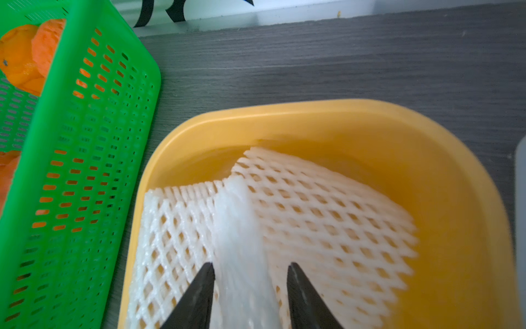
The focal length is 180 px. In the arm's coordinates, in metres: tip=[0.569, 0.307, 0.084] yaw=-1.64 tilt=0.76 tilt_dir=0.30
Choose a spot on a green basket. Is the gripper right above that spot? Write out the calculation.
Green basket: at (79, 132)
Going straight down, the gripper lands at: (276, 251)
Error right in the picture ≈ -0.112 m
Error up in the picture ≈ 0.074 m
Picture right, in the arm's axes = (cos(yaw), sin(yaw)) = (cos(-1.64), sin(-1.64)) = (-0.069, -0.998)
Picture up, in the arm's axes = (-sin(yaw), cos(yaw)) = (0.998, -0.069)
Move = error right × picture right + error up × picture up = -0.112 × (-0.069, -0.998) + 0.074 × (0.998, -0.069) = (0.082, 0.107) m
Goal = tip + move = (0.569, 0.307) + (0.082, 0.107) = (0.651, 0.414) m
Distance to move = √(0.082² + 0.107²) = 0.135 m
Lined up (within 0.02 m)? 0.135 ≥ 0.02, so no
